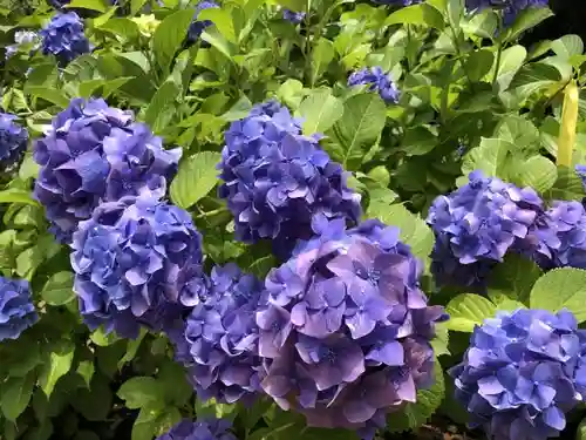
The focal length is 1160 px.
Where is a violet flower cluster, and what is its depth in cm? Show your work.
Location: (346, 327)
Endpoints: (336, 426), (362, 224)
Size in pixels = sqrt((362 - 336)**2 + (426 - 224)**2) = 204 px
True size ~ 18.3 cm
Distance = focal length * true size / size in pixels = 1160 * 18.3 / 204 = 104.1 cm
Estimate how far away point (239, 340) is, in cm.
112.5
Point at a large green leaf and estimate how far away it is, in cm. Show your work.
Location: (195, 178)
Endpoints: (177, 204), (215, 153)
Size in pixels = sqrt((215 - 177)**2 + (204 - 153)**2) = 64 px
True size ~ 7.1 cm
Distance = focal length * true size / size in pixels = 1160 * 7.1 / 64 = 128.7 cm
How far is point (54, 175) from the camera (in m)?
1.284
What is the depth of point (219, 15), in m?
1.543
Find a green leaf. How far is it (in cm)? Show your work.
Location: (359, 128)
Endpoints: (343, 166), (373, 93)
Size in pixels = sqrt((373 - 343)**2 + (166 - 93)**2) = 79 px
True size ~ 9.1 cm
Distance = focal length * true size / size in pixels = 1160 * 9.1 / 79 = 133.6 cm
